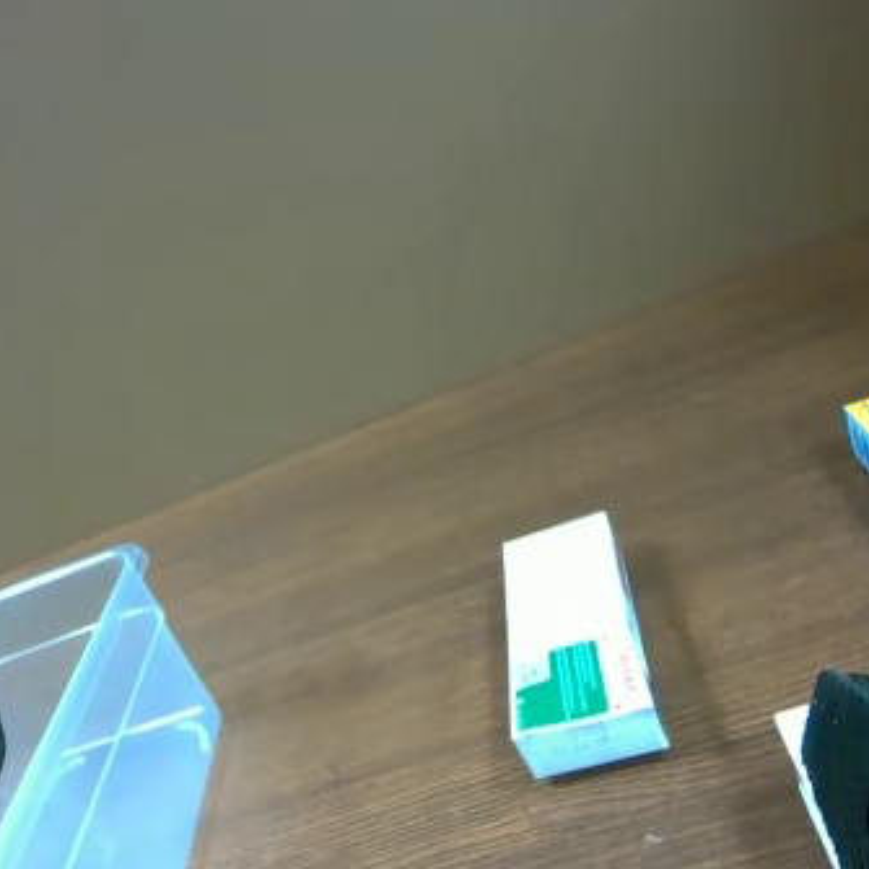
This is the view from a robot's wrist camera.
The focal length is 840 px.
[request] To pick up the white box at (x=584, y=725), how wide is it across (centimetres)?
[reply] 5.1 centimetres
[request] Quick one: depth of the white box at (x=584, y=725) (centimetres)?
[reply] 29.2 centimetres
